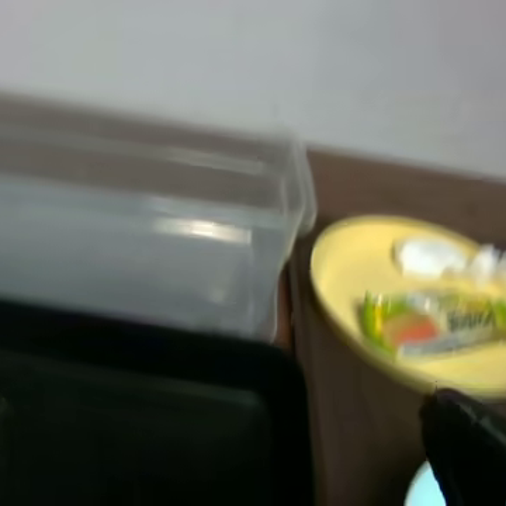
<question>do i go right to grab the plate near (494, 359)?</question>
<answer>yes</answer>
<question>From the camera, how far is the black tray near (44, 395)?</question>
<answer>0.256 meters</answer>
<question>Please tell me the depth of the plate near (494, 359) as seen from the camera.</question>
<answer>0.321 meters</answer>
<question>Is the black tray near (44, 395) to the gripper's left or to its right?</question>
<answer>left</answer>
